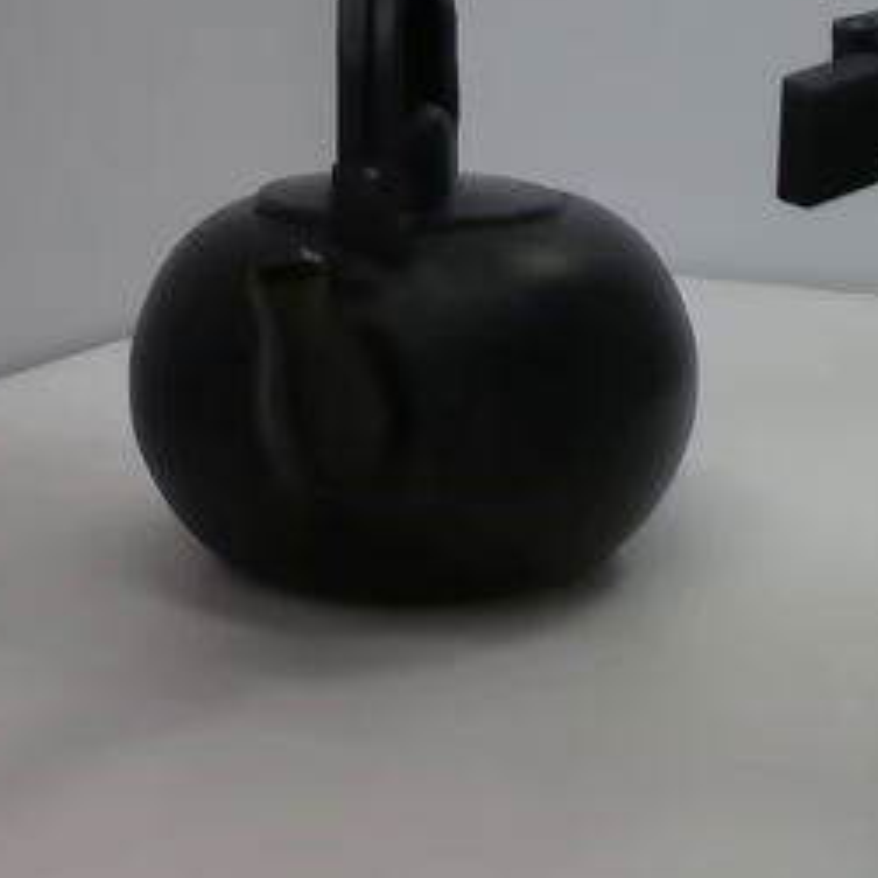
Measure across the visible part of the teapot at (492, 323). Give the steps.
Real size: about 11.6 cm
Endpoints: (256, 196), (690, 430)
Size in the image = sqrt((690 - 256)^2 + (430 - 196)^2) = 493 px
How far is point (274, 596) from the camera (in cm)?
50.1
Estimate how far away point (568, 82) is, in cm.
87.2
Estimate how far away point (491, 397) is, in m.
0.459
